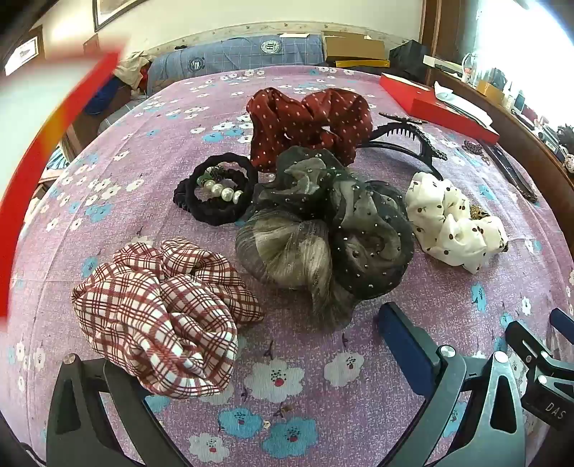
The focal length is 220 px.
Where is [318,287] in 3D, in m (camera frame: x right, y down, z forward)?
(0.015, 0.021, 0.095)

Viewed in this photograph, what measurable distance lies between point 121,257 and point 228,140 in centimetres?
18.9

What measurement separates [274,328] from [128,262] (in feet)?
0.255

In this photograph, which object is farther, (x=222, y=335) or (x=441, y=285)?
(x=441, y=285)

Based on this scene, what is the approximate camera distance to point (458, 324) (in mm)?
101

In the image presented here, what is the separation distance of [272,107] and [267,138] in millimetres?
20

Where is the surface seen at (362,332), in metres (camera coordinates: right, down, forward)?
(0.041, 0.049, 0.105)

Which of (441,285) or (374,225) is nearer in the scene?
(374,225)

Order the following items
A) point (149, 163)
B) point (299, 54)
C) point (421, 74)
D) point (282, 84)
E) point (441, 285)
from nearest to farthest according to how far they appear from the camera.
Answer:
point (441, 285), point (149, 163), point (282, 84), point (421, 74), point (299, 54)

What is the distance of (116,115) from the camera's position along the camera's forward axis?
107.4cm

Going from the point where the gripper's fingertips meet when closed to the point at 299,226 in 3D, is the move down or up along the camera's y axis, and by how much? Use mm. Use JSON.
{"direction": "up", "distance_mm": 41}

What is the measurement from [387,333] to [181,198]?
0.168 m

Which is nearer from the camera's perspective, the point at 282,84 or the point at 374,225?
the point at 374,225

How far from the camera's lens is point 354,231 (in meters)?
0.095

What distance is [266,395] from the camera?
0.285 feet

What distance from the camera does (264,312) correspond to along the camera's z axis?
0.113 metres

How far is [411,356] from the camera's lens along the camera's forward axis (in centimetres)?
7.1

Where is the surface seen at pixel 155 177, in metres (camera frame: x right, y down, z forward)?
(-0.130, -0.062, 0.187)

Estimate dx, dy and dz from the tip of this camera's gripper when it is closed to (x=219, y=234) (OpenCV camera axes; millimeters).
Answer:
(-44, -39, 14)

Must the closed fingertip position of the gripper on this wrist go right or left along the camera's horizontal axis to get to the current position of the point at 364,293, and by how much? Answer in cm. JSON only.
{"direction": "right", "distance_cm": 3.7}

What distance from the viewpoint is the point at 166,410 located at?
0.250 ft

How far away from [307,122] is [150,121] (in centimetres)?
33.5

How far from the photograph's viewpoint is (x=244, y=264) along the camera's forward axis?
4.22 inches

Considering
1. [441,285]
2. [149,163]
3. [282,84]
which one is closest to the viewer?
[441,285]

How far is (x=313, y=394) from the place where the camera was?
0.285ft

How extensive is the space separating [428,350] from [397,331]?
0.022 m

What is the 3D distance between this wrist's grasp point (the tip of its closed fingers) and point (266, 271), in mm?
34
